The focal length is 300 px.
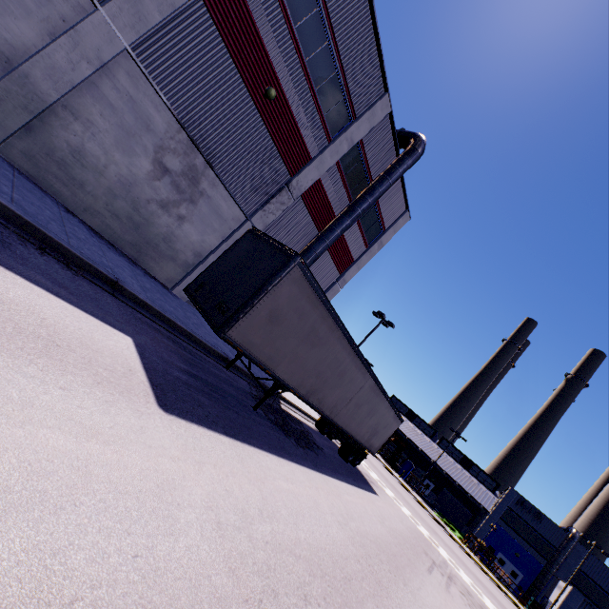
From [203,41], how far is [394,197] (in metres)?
14.1

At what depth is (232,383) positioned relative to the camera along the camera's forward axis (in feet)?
34.2

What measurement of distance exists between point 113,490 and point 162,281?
1186cm

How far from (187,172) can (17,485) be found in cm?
1207

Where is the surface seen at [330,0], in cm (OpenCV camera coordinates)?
(105, -1225, 1227)

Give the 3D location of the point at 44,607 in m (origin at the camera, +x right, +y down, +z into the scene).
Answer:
(-1.62, 1.88, 1.89)

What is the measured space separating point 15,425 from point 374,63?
18629 mm

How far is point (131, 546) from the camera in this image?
106 inches

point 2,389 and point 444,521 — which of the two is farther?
point 444,521

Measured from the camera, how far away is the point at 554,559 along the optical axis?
36.8 meters

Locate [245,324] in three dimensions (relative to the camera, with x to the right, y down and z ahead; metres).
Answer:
(-1.48, 0.49, 7.69)

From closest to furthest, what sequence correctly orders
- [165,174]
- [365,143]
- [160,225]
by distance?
1. [165,174]
2. [160,225]
3. [365,143]

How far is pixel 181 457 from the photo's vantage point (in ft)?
14.4

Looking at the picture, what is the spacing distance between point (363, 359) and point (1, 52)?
14267 mm

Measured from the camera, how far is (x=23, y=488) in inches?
92.6

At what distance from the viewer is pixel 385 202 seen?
66.6ft

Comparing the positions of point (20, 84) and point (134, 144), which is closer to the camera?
point (20, 84)

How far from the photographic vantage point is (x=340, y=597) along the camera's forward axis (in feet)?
15.8

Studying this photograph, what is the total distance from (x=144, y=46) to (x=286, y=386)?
38.5ft

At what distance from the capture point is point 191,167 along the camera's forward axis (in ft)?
39.8

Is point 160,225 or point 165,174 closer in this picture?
point 165,174

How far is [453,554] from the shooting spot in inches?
874

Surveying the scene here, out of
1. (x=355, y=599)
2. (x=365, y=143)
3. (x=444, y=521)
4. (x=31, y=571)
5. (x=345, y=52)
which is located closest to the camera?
(x=31, y=571)
